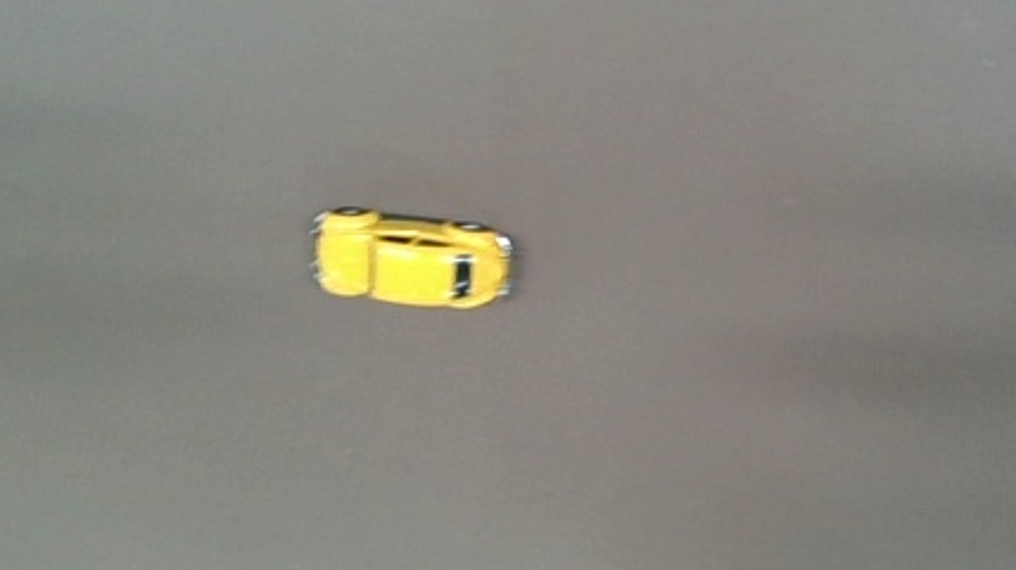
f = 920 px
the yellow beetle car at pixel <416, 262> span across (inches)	1.9
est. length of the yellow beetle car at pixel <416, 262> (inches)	4.4
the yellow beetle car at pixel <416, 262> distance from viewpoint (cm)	50.0
